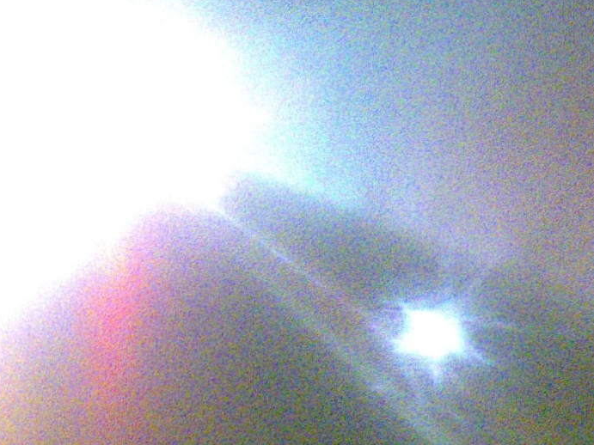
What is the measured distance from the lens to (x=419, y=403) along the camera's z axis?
49.3ft

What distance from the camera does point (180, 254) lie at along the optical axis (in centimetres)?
3347

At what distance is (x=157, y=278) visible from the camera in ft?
110

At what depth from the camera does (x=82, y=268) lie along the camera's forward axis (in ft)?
109

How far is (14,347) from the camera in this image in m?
33.3

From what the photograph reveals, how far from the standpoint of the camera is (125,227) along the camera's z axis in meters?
33.3

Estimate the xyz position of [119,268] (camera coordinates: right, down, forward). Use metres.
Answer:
(-2.01, 0.52, 33.38)

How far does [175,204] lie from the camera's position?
33475 mm

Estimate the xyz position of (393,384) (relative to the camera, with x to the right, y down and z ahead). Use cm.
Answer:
(53, 89, 1639)

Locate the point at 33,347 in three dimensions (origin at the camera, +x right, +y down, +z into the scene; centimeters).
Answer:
(-299, 141, 3336)

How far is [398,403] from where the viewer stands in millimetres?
15304

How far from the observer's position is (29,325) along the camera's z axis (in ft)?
109
